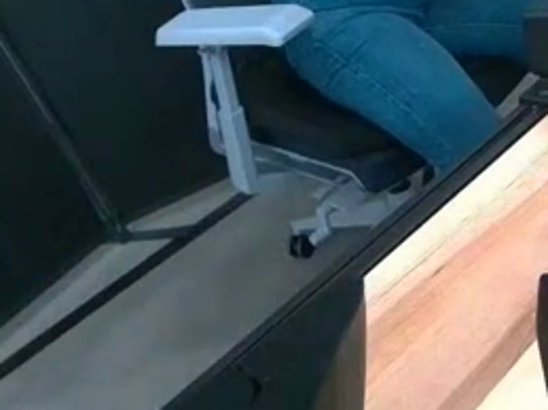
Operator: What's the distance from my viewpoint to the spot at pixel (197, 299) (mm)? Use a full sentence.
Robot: The spot at pixel (197, 299) appears at a camera distance of 1365 mm.
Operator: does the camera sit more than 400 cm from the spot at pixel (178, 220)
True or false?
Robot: False
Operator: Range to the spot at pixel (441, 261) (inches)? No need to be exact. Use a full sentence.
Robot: The spot at pixel (441, 261) lies at roughly 13 in from the camera.
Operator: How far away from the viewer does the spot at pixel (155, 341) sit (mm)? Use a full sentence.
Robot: The spot at pixel (155, 341) has a depth from the camera of 1320 mm.
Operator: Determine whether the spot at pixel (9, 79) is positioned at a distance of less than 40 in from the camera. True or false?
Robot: False
